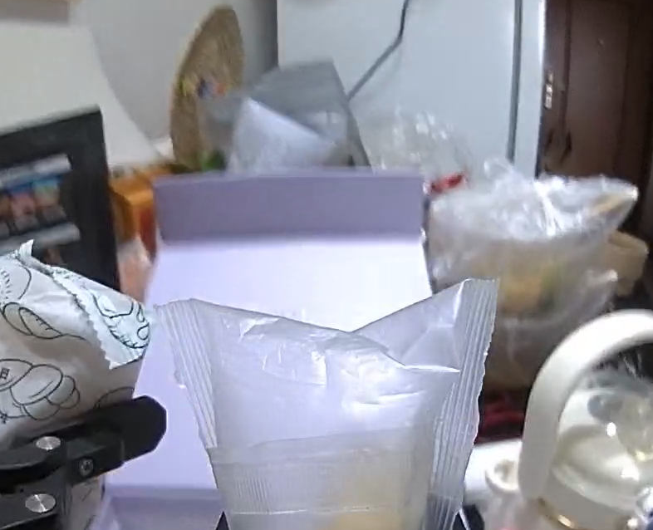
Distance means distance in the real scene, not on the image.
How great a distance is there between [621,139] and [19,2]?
3747mm

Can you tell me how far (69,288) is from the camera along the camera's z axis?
5.26 inches

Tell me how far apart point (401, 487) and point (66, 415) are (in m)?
0.097

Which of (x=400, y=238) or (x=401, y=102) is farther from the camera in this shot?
(x=401, y=102)

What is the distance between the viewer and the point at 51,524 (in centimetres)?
8.5

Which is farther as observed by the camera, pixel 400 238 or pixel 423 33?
pixel 423 33

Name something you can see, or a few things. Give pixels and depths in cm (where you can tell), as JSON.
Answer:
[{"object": "frosted clear packet", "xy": [336, 454]}, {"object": "loop handle", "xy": [543, 390], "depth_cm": 18.2}]

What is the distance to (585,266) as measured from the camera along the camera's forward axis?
0.407 metres

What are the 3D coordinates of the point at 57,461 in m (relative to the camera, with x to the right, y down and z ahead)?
(-0.068, 0.046, 0.108)

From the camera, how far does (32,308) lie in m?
0.125

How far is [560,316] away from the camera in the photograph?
1.373 feet

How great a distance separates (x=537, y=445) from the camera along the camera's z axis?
185mm

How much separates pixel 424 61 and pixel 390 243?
1.987ft

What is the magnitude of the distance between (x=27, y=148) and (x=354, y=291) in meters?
0.280

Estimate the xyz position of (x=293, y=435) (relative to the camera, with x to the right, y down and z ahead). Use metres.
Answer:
(-0.006, 0.030, 0.087)

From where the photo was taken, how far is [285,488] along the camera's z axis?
0.085 m

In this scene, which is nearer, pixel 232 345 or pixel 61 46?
pixel 232 345

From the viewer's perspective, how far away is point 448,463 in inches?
3.25
